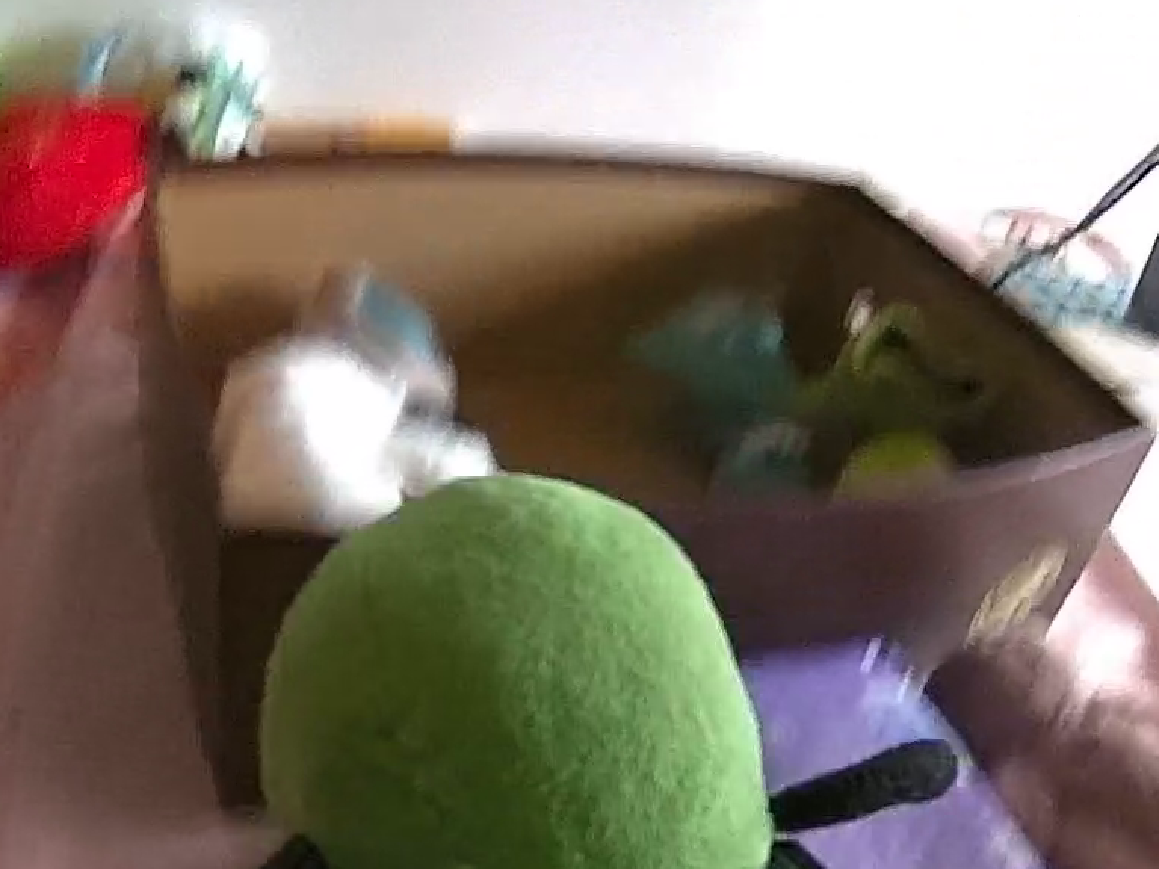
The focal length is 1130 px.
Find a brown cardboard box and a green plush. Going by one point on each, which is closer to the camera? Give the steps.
Brown cardboard box: pixel (541, 260), depth ≈ 45.2 cm
Green plush: pixel (508, 724), depth ≈ 11.8 cm
Comparison: 11.8 < 45.2
Answer: green plush
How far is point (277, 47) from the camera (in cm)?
60.7
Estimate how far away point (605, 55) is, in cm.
66.1
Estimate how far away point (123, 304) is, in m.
0.47
